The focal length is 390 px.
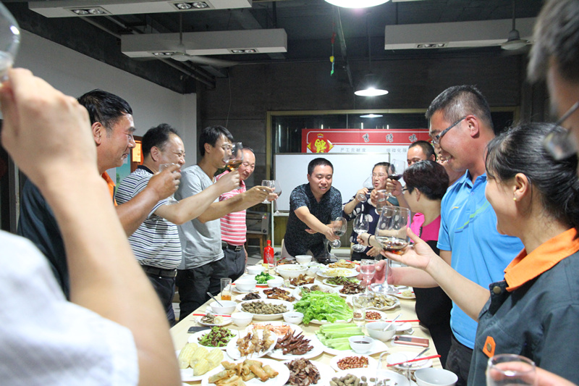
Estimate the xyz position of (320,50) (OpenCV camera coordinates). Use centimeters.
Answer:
(65, -296, 809)

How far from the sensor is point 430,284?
7.39 ft

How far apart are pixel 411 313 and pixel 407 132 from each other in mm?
5913

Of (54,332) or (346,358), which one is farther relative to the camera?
(346,358)

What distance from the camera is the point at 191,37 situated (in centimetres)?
598

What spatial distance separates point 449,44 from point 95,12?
471 cm

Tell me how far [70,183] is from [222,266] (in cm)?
328

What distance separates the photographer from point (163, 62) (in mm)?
8039

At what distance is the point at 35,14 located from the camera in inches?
198

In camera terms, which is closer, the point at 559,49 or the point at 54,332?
the point at 54,332

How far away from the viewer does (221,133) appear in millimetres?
3799

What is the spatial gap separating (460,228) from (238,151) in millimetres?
1759

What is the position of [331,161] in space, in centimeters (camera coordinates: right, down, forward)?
(85, -62, 777)

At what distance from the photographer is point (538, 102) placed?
7.34m

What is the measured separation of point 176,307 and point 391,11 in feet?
19.5

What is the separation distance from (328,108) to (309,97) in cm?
49

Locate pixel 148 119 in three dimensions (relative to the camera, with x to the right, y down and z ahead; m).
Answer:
(-2.66, -1.37, 7.32)

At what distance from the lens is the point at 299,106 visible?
838 centimetres

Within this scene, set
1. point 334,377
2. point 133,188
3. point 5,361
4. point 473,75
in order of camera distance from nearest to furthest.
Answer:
point 5,361 → point 334,377 → point 133,188 → point 473,75

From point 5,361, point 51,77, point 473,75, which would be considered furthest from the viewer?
point 473,75

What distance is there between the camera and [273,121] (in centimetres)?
855

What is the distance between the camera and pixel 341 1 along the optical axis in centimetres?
299
